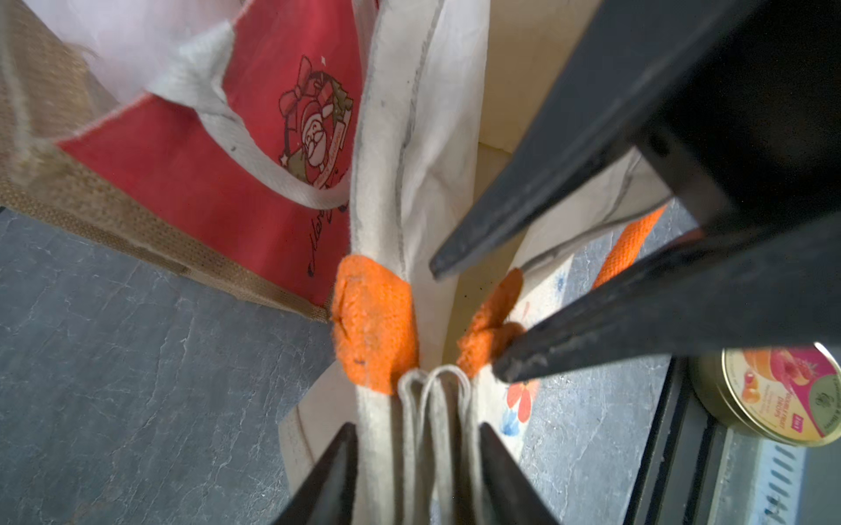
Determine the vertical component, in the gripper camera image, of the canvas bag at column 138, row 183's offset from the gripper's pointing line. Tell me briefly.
I'd say 0.065 m up.
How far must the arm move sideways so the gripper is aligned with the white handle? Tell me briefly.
I'd say 0.077 m left.
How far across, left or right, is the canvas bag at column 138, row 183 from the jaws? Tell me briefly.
Roughly 0.103 m left for the canvas bag at column 138, row 183.
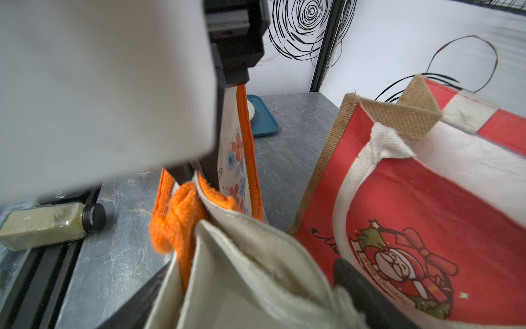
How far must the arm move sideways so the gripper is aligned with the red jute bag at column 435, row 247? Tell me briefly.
I'd say 0.157 m right.
